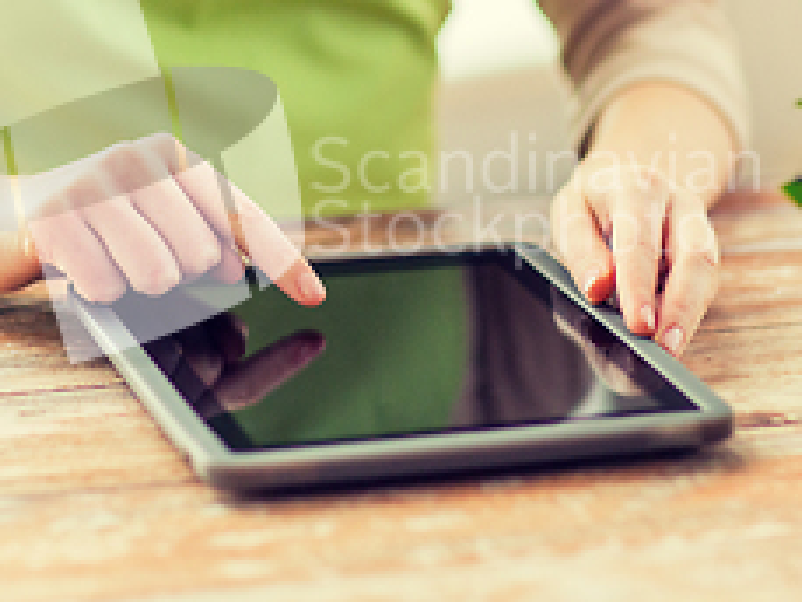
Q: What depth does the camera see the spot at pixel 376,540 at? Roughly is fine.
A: 77 centimeters
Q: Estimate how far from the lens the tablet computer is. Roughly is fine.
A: 89 centimeters
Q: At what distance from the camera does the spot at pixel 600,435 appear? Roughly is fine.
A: 82 centimeters
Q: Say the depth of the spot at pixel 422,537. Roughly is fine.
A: 77 centimeters
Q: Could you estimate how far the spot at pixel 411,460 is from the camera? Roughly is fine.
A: 80 centimeters
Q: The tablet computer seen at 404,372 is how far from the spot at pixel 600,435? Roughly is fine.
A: 11 centimeters
